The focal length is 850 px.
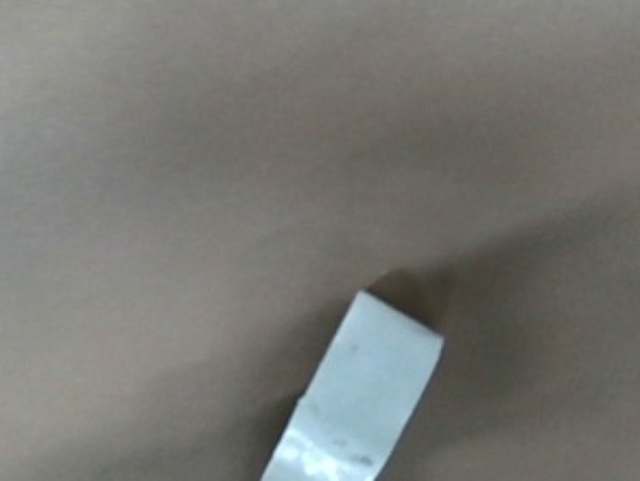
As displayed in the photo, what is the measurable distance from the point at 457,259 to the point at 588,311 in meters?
0.025

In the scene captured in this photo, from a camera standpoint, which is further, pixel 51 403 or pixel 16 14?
pixel 51 403

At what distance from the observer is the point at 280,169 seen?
149 mm

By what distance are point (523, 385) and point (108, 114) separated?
0.291ft

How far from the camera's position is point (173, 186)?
15.4 centimetres

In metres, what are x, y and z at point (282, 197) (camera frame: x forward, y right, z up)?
(0.150, -0.006, 0.007)

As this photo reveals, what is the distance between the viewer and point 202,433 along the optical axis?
169 millimetres

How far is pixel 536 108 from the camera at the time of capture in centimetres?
13.7

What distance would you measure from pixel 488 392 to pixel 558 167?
0.045m

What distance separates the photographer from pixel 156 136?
15.1 centimetres

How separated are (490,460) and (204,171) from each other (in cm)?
7.6

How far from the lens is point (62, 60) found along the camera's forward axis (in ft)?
0.492

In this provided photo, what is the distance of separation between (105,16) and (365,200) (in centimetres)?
5.3

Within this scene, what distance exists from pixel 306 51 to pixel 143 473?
91 mm

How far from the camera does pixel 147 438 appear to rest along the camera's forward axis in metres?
0.171

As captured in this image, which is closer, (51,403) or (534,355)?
(534,355)

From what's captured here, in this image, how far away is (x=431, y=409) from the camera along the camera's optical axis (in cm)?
16.0

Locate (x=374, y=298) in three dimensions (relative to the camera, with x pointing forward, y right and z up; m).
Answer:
(0.152, 0.010, -0.010)

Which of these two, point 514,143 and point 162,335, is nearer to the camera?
point 514,143

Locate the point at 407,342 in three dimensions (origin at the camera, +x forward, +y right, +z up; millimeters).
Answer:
(150, 16, -18)

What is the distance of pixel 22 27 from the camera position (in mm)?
149
